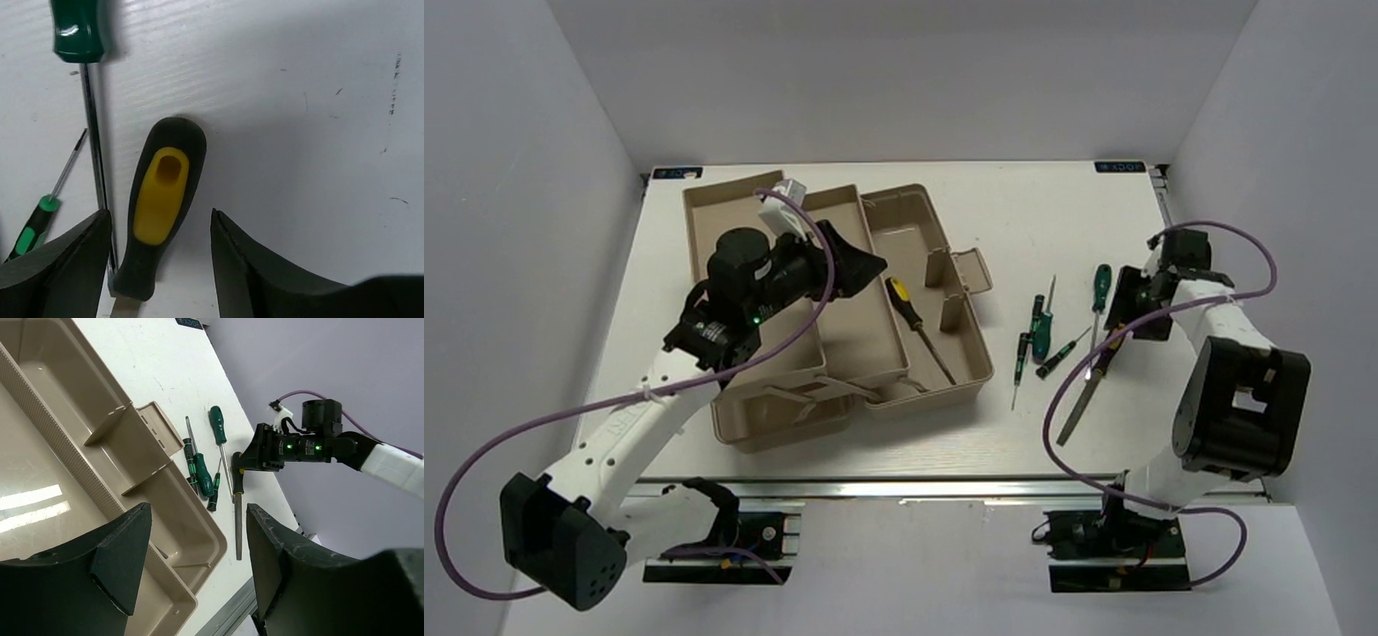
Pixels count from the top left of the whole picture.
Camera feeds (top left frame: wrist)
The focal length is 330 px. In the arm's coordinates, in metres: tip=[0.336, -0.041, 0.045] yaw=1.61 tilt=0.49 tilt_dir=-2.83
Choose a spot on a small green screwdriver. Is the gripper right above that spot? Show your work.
Small green screwdriver: at (39, 220)
Spot straight below the gripper: (160, 216)
Offset right in the image ≈ -0.074 m
Offset up in the image ≈ -0.020 m
Image right, in the arm's axes = (cos(yaw), sin(yaw)) = (cos(1.61), sin(1.61)) = (-0.039, 0.999)
Image up, in the arm's axes = (-sin(yaw), cos(yaw)) = (-0.999, -0.039)
Move = offset right * image right + offset up * image up = -0.074 * (-0.039, 0.999) + (-0.020) * (-0.999, -0.039) = (0.023, -0.073) m
New position = tip + move = (0.336, -0.041) + (0.023, -0.073) = (0.359, -0.114) m
Length of the move = sqrt(0.023^2 + (-0.073)^2) = 0.077 m
Lined up (within 0.02 m)? 0.077 >= 0.02, so no
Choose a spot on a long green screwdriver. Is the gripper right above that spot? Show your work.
Long green screwdriver: at (76, 16)
Spot straight below the gripper: (160, 216)
Offset right in the image ≈ -0.033 m
Offset up in the image ≈ 0.082 m
Image right, in the arm's axes = (cos(yaw), sin(yaw)) = (cos(1.61), sin(1.61)) = (-0.039, 0.999)
Image up, in the arm's axes = (-sin(yaw), cos(yaw)) = (-0.999, -0.039)
Move = offset right * image right + offset up * image up = -0.033 * (-0.039, 0.999) + 0.082 * (-0.999, -0.039) = (-0.081, -0.036) m
New position = tip + move = (0.336, -0.041) + (-0.081, -0.036) = (0.255, -0.077) m
Length of the move = sqrt((-0.081)^2 + (-0.036)^2) = 0.089 m
Lined up (within 0.02 m)? 0.089 >= 0.02, so no
